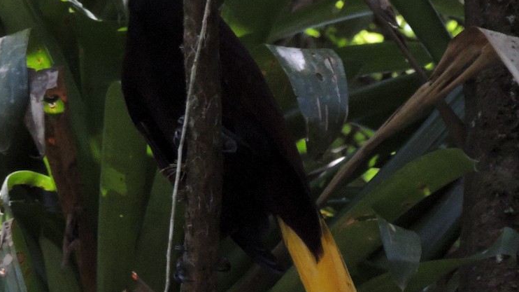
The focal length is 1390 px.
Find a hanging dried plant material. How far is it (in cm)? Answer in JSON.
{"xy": [457, 74], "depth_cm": 120.4}
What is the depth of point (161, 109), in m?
1.396
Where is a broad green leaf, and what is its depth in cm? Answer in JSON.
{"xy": [10, 1], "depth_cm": 144.2}
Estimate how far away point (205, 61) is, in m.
1.084
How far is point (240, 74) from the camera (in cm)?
130.7
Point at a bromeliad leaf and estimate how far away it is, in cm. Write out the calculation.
Position in the image: (1, 85)
Edge pixels: (1, 38), (1, 151)
Size in the image = 151 - 38 = 113 px
Real size: about 10.2 cm
Depth = focal length * real size / size in the image = 1390 * 10.2 / 113 = 125.5 cm
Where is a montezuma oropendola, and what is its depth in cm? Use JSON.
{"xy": [243, 139], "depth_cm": 135.2}
